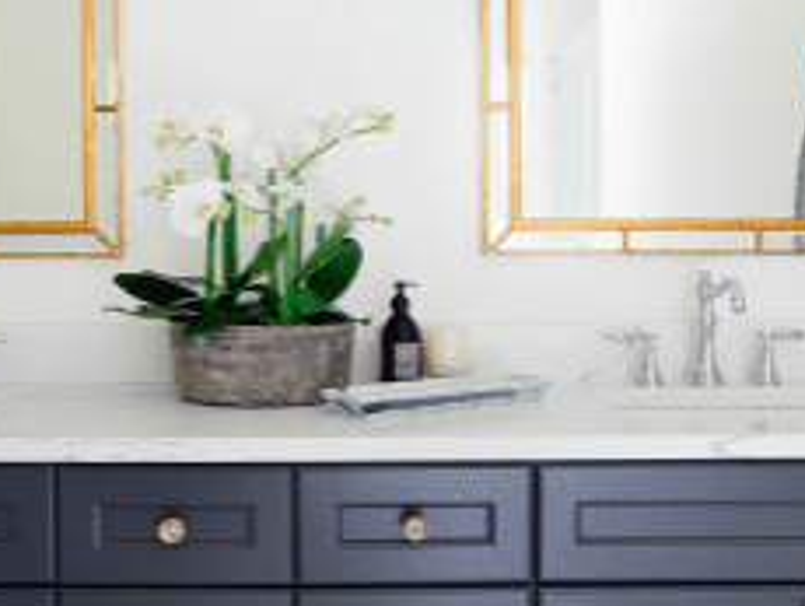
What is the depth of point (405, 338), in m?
2.074
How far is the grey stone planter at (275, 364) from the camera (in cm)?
188.0
